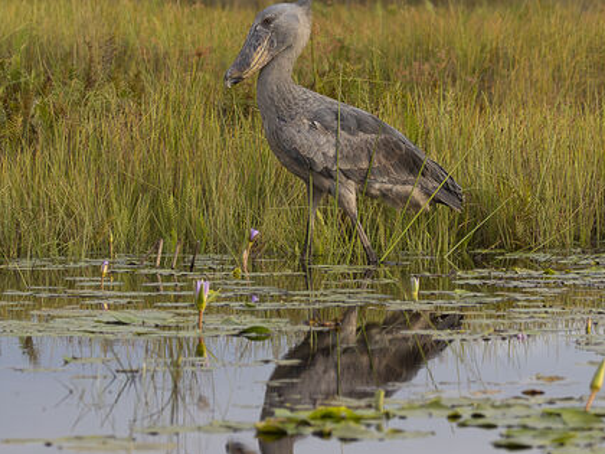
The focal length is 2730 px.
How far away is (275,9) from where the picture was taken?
15.0m

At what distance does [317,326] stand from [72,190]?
18.2ft

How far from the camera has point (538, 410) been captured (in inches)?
297

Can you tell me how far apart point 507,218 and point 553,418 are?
9015 millimetres

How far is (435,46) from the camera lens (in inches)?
1051

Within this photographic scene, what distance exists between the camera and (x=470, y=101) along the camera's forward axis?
2287cm

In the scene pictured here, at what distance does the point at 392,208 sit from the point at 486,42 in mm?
10094

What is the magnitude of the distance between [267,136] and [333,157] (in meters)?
0.52

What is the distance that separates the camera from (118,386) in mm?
8467

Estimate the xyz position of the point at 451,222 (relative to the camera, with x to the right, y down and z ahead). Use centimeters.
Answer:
(90, -3, 1648)

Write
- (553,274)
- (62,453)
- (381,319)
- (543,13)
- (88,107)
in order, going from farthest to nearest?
(543,13) > (88,107) > (553,274) > (381,319) > (62,453)

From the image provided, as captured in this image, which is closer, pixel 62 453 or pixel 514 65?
pixel 62 453

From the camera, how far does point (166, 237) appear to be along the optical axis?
624 inches

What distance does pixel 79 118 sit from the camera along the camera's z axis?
19.2m

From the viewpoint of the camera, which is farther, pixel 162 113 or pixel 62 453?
pixel 162 113

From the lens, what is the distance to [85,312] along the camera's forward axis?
35.0 ft

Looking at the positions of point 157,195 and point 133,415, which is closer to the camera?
point 133,415

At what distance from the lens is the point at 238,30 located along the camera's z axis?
27.5 meters

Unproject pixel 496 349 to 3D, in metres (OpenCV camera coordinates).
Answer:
(0.69, 0.44, 9.73)

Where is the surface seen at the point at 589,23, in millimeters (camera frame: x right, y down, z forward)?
(3071, -2171, 29230)

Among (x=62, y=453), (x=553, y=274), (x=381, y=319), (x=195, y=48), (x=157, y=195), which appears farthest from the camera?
(x=195, y=48)

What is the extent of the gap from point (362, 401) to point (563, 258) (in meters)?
7.26

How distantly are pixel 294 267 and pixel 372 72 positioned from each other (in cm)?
997
